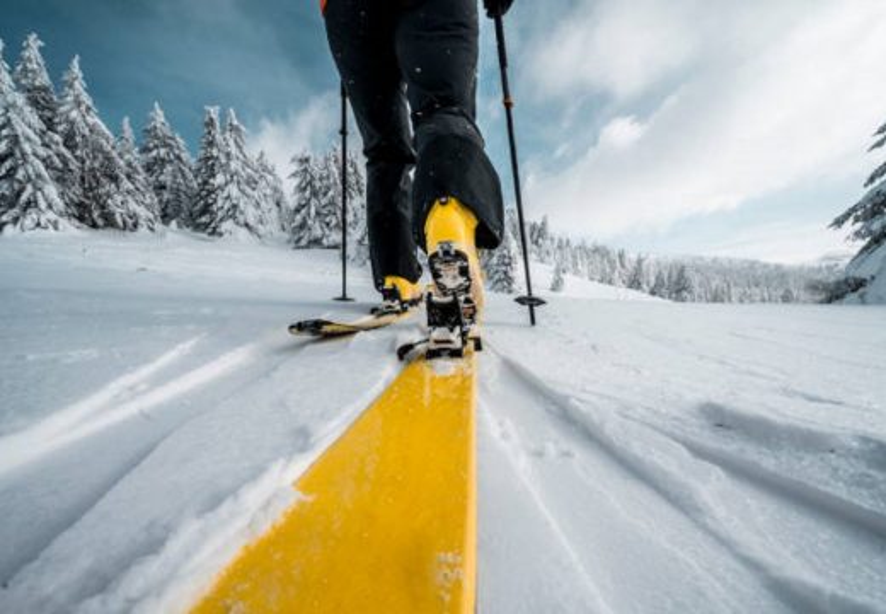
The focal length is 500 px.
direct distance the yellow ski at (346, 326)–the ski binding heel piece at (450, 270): 0.391 metres.
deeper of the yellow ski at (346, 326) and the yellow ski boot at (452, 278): The yellow ski.
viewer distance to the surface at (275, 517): 0.613 metres.
